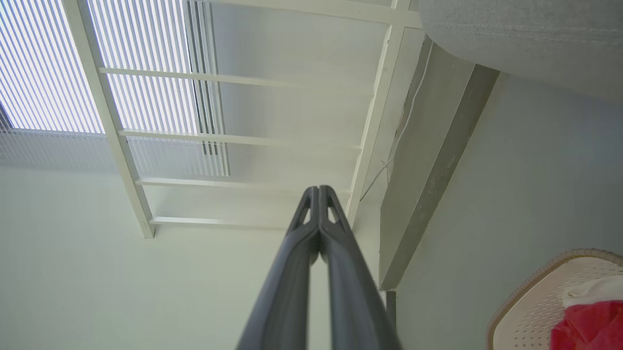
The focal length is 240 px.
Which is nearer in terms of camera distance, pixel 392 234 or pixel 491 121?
pixel 491 121

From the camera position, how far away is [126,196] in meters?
1.017

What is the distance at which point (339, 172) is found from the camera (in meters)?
1.109

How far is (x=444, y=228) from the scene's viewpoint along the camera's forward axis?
28.99 inches

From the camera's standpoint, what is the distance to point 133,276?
927mm

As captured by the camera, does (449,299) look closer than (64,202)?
Yes

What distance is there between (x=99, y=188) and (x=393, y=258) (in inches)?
50.74

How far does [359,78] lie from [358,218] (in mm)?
598

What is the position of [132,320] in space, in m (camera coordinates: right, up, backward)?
(-0.692, -0.566, -0.882)

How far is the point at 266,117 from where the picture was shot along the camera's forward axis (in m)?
0.986

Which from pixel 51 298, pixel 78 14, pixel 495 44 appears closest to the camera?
pixel 495 44

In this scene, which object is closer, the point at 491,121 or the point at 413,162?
the point at 491,121

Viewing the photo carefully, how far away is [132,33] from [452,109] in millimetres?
943

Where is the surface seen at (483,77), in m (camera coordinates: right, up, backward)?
(0.414, 0.235, -0.556)

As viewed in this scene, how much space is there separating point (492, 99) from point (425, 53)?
29.8 cm

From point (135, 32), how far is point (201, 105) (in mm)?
270

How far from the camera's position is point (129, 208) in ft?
3.298

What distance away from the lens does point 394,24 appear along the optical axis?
61.1cm

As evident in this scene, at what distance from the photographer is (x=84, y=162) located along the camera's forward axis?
3.489 ft

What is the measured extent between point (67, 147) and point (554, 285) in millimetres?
1622

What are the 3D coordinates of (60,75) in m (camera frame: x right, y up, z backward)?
(-0.971, 0.386, -0.859)

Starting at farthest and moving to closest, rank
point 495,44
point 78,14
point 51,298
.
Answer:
1. point 51,298
2. point 78,14
3. point 495,44

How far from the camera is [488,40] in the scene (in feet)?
0.713
